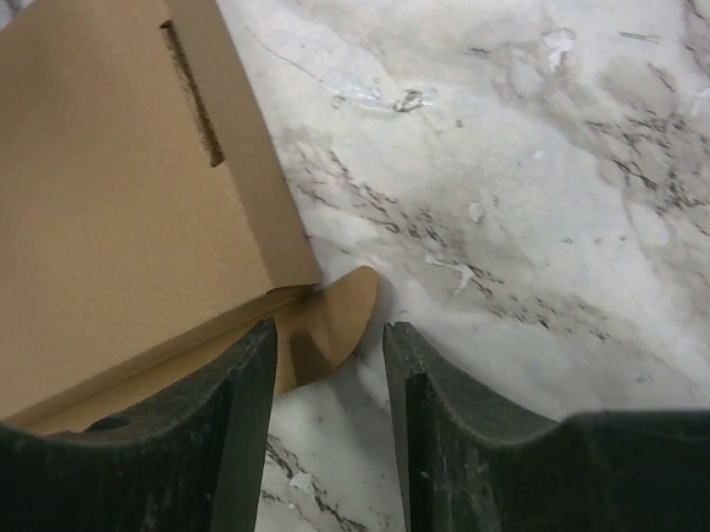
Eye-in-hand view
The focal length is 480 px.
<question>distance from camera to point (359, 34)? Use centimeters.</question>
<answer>~16.0 centimeters</answer>
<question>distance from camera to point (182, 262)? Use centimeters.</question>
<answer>~14.4 centimeters</answer>
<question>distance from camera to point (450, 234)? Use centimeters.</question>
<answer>~14.9 centimeters</answer>
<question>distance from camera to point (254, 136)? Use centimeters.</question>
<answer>~16.1 centimeters</answer>
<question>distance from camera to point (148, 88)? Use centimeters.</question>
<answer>~14.9 centimeters</answer>
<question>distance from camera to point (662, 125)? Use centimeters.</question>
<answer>~13.0 centimeters</answer>
